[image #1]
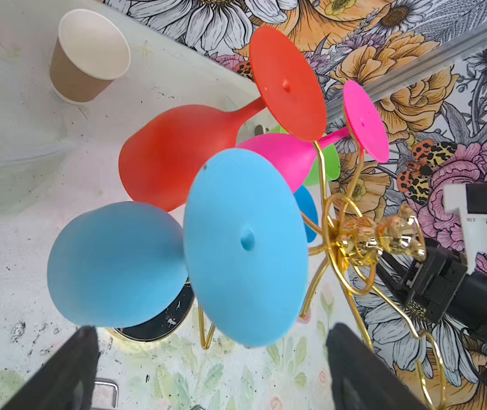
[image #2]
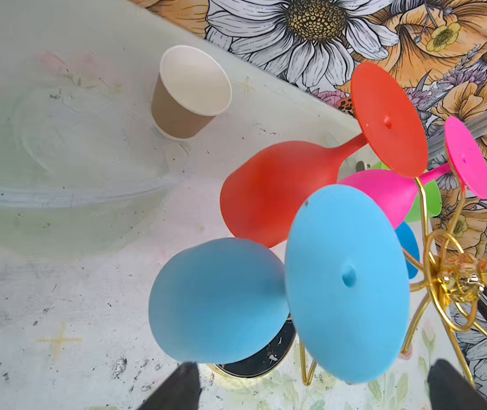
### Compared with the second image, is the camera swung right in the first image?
Yes.

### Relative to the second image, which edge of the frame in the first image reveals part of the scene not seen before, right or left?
Right.

